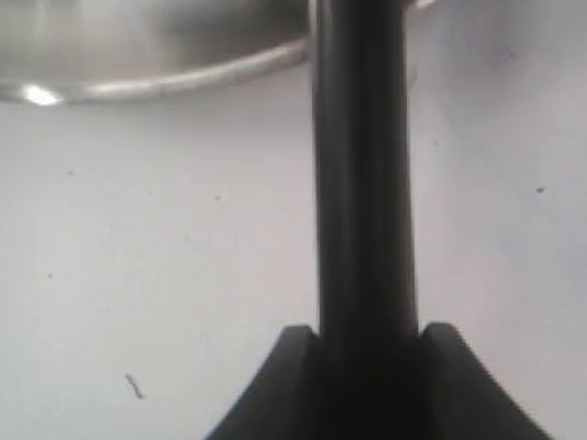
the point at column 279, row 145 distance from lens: 15.7 centimeters.
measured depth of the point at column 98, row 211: 17.2 centimeters.
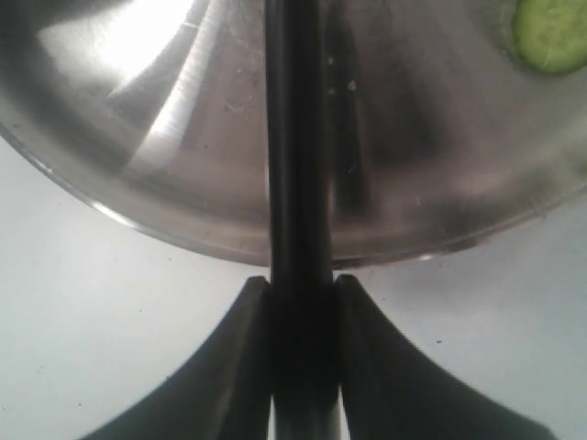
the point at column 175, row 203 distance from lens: 16.2 centimeters.
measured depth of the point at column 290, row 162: 10.5 centimeters.
